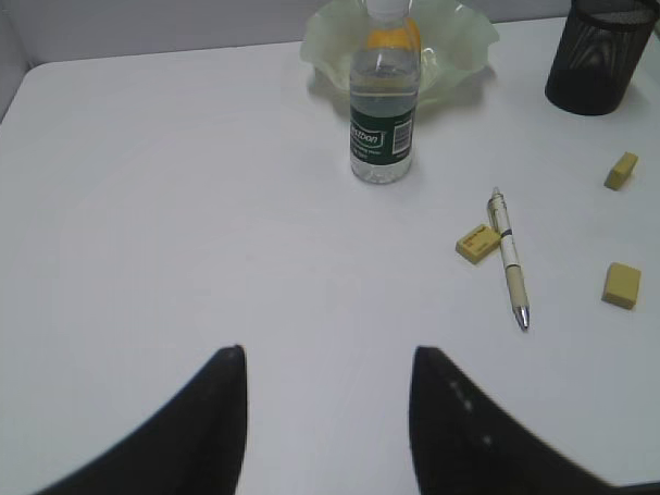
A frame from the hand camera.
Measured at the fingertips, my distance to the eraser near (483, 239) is 351 mm.
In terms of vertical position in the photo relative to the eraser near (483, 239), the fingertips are further down.
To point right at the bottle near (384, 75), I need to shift 51 mm right and 43 mm up.
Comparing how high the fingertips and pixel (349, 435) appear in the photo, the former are higher.
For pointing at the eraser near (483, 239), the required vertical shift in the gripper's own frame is down.
